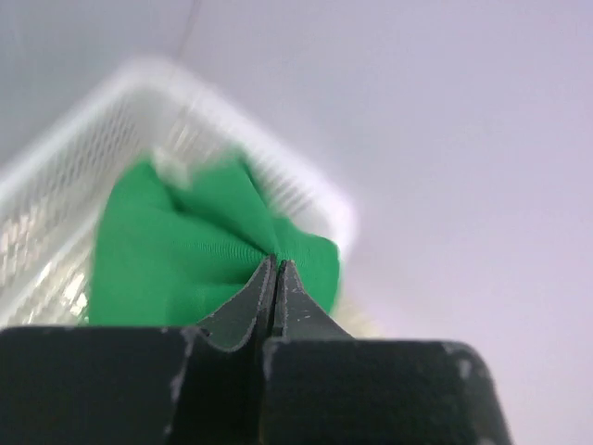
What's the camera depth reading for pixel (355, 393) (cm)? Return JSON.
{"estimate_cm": 3}
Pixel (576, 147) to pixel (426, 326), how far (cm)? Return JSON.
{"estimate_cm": 27}
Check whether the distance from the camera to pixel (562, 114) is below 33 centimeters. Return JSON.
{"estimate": true}
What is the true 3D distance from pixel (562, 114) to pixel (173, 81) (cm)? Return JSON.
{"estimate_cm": 33}
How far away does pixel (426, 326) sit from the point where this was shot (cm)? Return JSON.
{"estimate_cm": 42}
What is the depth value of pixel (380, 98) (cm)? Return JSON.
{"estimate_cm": 27}
